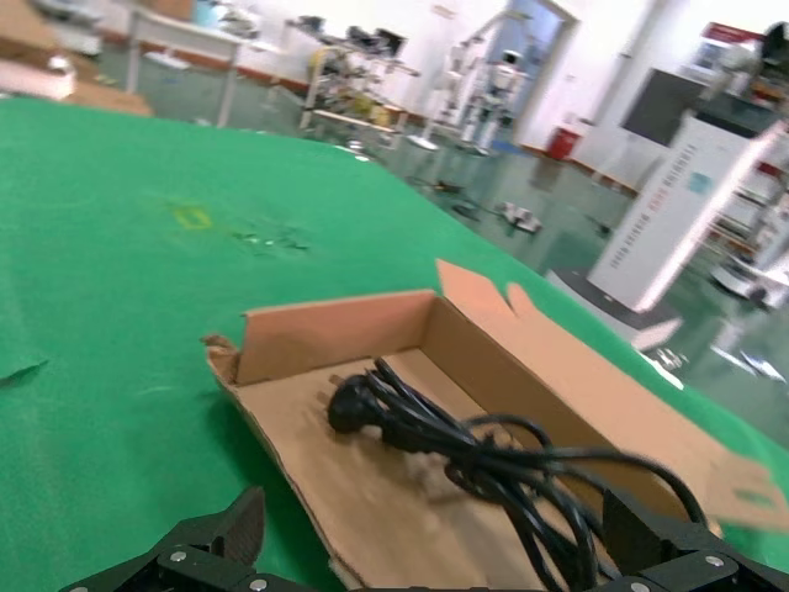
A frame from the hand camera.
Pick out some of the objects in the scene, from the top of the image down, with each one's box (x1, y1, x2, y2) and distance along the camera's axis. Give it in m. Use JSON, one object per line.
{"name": "humanoid robot", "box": [408, 44, 478, 150], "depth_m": 5.590}
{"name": "humanoid robot", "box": [461, 51, 525, 155], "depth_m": 5.626}
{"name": "white power strip", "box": [144, 52, 191, 72], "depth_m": 4.420}
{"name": "white robot pedestal", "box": [549, 95, 782, 350], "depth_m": 2.003}
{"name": "white robot pedestal", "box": [407, 121, 439, 152], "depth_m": 5.415}
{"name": "red box", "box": [547, 127, 581, 160], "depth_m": 6.501}
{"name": "white robot pedestal", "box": [711, 253, 789, 308], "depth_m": 4.392}
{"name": "open cardboard box", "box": [206, 261, 789, 588], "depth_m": 0.391}
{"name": "black power cable", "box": [328, 359, 706, 592], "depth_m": 0.245}

